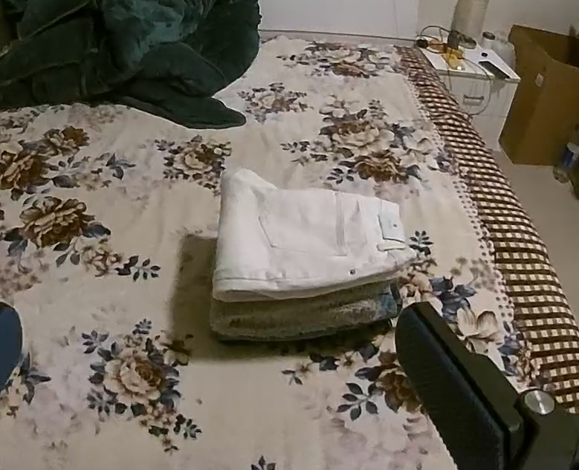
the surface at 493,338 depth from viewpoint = 78 cm
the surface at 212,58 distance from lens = 134 cm
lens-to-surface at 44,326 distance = 70 cm
